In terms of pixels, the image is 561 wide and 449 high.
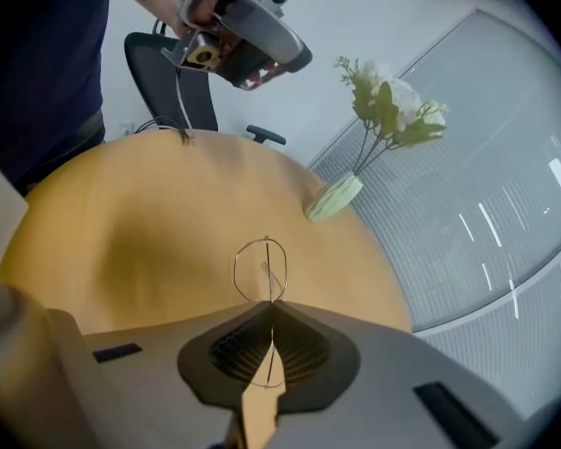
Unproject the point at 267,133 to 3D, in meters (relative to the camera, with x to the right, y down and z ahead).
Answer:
(-0.066, -0.511, 0.756)

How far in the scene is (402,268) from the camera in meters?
0.545

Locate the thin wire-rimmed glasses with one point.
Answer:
(260, 270)

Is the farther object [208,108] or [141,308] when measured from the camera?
[208,108]

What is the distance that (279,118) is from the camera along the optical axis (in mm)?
768

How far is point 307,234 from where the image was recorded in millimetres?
287

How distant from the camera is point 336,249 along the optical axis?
1.078 ft

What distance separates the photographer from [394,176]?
0.588 m

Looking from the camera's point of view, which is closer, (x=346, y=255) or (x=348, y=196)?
(x=348, y=196)

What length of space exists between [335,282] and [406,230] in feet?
1.756

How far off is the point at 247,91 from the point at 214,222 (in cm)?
86.0

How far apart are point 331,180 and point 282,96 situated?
55.7 centimetres

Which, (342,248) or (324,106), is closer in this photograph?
(342,248)

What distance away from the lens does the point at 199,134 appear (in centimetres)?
25.6

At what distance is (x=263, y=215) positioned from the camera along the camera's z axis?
24.1 centimetres

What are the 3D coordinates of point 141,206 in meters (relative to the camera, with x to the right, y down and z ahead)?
(-0.153, -0.021, 0.127)

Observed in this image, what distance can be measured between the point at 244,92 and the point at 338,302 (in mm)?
989

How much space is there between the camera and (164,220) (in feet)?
0.452
